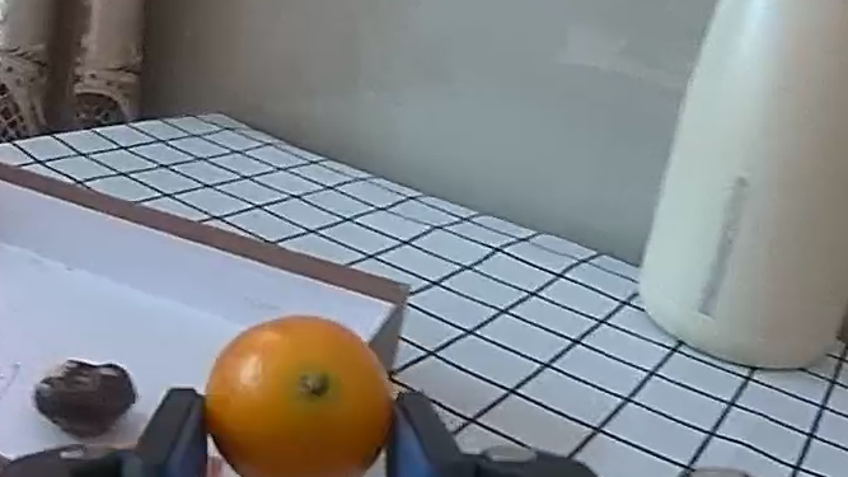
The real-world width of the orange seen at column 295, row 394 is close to 2.8 centimetres.
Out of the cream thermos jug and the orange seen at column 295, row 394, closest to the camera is the orange.
